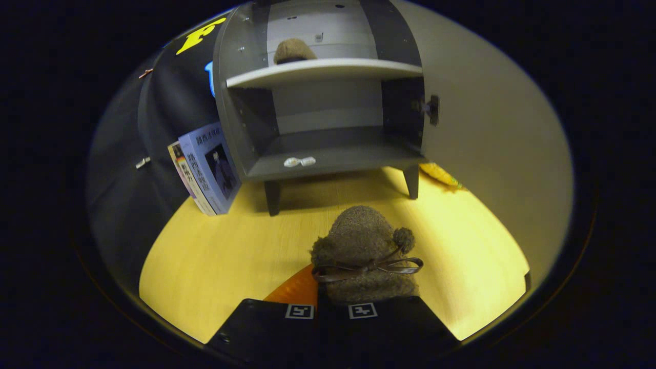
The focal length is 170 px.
> Estimate the distance from the camera to the cabinet @ 323,102. Roughly is fine.
The cabinet @ 323,102 has a depth from the camera of 47 centimeters.
> Estimate the distance from the camera to the yellow tabletop @ 214,256. Roughly is fine.
The yellow tabletop @ 214,256 has a depth from the camera of 28 centimeters.
> Estimate the distance from the camera to point 390,102. Roughly is fine.
Point 390,102 has a depth from the camera of 41 centimeters.
> Estimate the distance from the camera to point 419,116. Roughly is fine.
Point 419,116 has a depth from the camera of 28 centimeters.
> Estimate the distance from the camera to point 281,250. Roughly is fine.
Point 281,250 has a depth from the camera of 29 centimeters.
> Estimate the distance from the camera to point 215,184. Roughly is fine.
Point 215,184 has a depth from the camera of 36 centimeters.
> Where along the depth axis is point 254,251, counting from the camera? Roughly is fine.
The camera is separated from point 254,251 by 29 centimeters.
